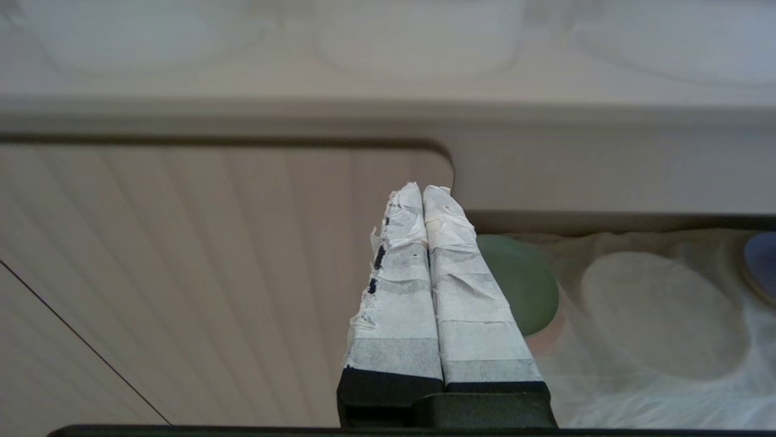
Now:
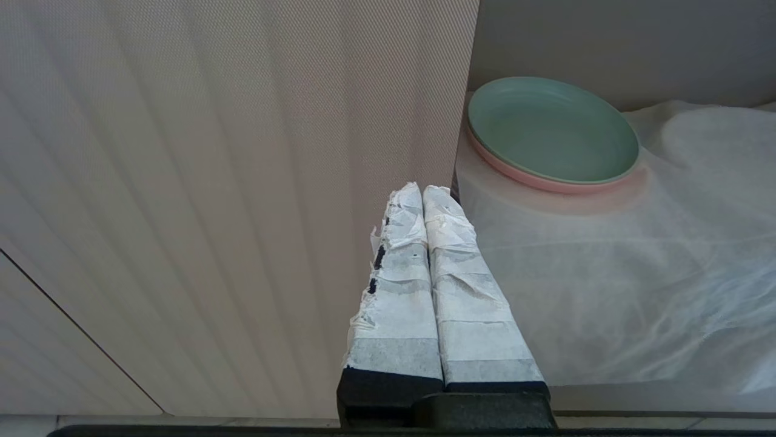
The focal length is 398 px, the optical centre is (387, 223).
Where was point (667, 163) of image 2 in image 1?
[579, 311]
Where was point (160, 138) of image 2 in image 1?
[253, 368]
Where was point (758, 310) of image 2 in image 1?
[641, 414]
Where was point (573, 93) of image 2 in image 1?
[518, 248]
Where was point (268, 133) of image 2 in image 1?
[312, 363]
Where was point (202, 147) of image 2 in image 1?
[276, 369]
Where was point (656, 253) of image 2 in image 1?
[563, 385]
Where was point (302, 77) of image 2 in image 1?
[331, 346]
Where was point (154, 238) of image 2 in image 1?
[241, 400]
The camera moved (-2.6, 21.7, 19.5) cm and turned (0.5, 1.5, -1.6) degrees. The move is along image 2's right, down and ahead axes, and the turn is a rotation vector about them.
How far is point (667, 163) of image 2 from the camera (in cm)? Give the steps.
Same point in image 1: (579, 311)
Lens distortion: small
Without the rotation = (579, 311) rotated by (-0.5, -1.5, 1.6) degrees = (564, 319)
Disparity in y = 319 - 163 = 156 px
Pixels from centre = 319 - 223 = 96 px
Depth = (focal length × move down - pixels from centre × move ahead) / disparity = (398 × 21.7 - 96 × 19.5) / 156 = (8636.6 - 1872) / 156 = 6764.6 / 156 = 43.4 cm
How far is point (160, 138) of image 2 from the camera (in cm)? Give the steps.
Same point in image 1: (253, 368)
Lens distortion: small
Without the rotation = (253, 368) rotated by (-0.5, -1.5, 1.6) degrees = (237, 369)
Disparity in y = 369 - 138 = 231 px
Pixels from centre = 369 - 223 = 146 px
Depth = (focal length × move down - pixels from centre × move ahead) / disparity = (398 × 21.7 - 146 × 19.5) / 231 = (8636.6 - 2847) / 231 = 5789.6 / 231 = 25.1 cm
